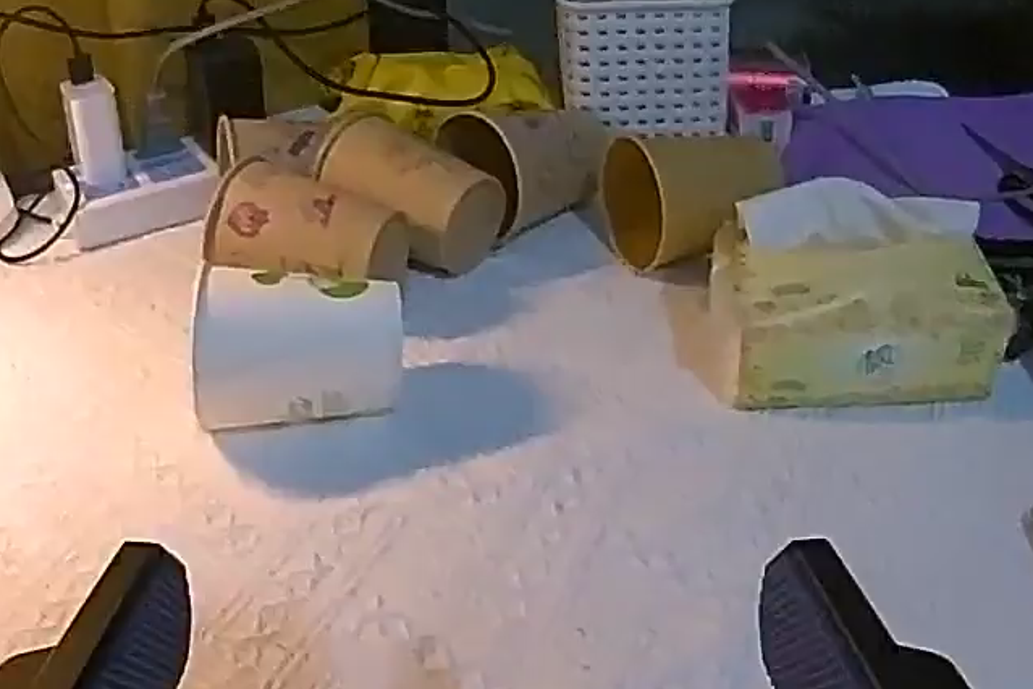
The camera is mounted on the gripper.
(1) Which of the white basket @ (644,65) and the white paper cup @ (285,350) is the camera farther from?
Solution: The white basket
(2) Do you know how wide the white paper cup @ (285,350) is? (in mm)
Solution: 82 millimetres
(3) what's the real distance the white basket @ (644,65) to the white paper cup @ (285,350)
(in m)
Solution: 0.287 metres
